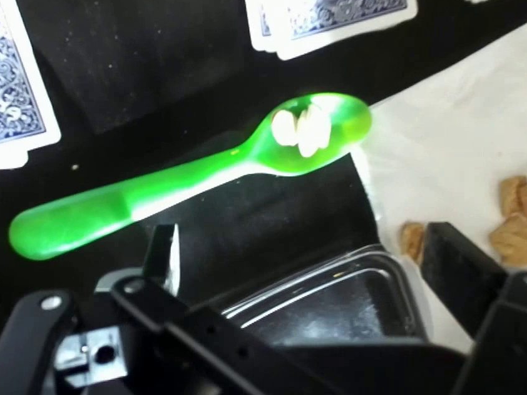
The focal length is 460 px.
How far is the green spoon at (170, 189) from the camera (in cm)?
19.5
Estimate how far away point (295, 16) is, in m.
0.187
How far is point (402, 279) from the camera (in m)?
0.236
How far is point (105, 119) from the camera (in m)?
0.188
